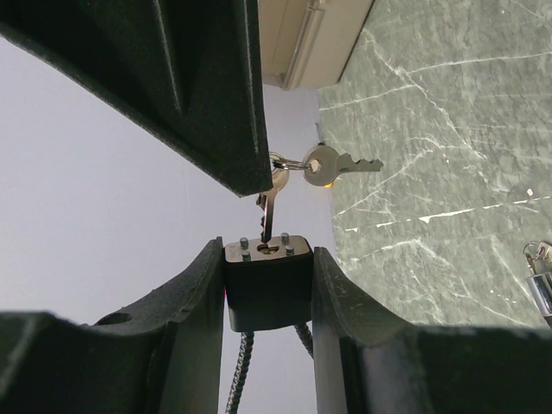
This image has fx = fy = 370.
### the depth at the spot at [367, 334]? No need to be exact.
About 7 centimeters.

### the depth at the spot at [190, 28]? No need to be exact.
About 10 centimeters.

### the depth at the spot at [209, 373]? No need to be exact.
About 10 centimeters.

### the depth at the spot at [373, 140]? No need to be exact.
About 65 centimeters.

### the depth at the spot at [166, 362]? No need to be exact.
About 7 centimeters.

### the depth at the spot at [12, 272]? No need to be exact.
About 61 centimeters.

